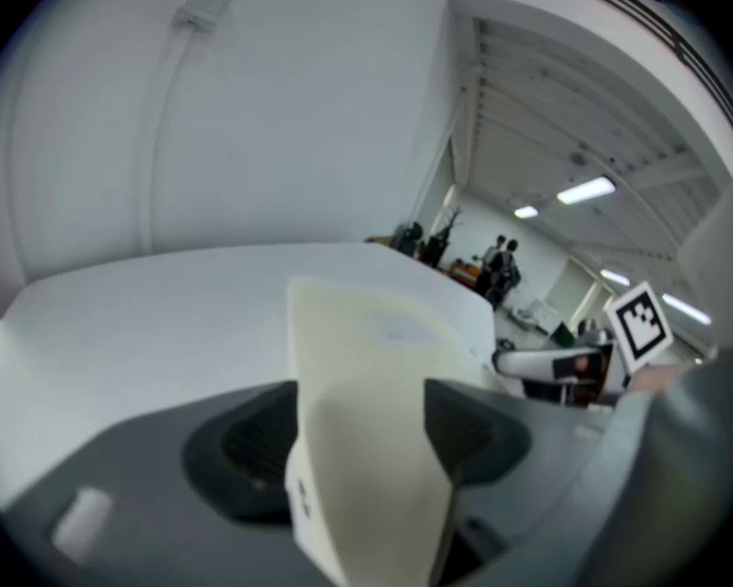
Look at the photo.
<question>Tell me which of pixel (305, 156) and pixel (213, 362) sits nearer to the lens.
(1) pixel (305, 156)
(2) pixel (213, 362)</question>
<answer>(2)</answer>
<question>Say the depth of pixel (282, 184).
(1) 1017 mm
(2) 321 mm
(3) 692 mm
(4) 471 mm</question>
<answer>(4)</answer>
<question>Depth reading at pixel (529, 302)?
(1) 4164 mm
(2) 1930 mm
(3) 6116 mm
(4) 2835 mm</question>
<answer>(1)</answer>
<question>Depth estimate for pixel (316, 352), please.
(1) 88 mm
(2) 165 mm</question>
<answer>(2)</answer>
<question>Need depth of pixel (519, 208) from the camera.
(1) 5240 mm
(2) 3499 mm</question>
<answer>(2)</answer>
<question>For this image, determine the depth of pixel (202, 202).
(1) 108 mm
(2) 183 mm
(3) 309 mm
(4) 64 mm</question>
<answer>(3)</answer>
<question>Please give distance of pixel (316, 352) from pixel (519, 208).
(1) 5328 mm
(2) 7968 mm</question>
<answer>(1)</answer>
